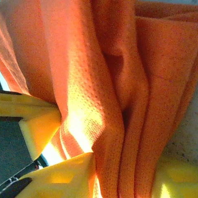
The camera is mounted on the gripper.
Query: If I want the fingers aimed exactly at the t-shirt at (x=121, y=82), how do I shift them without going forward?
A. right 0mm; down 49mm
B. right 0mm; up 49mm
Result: B
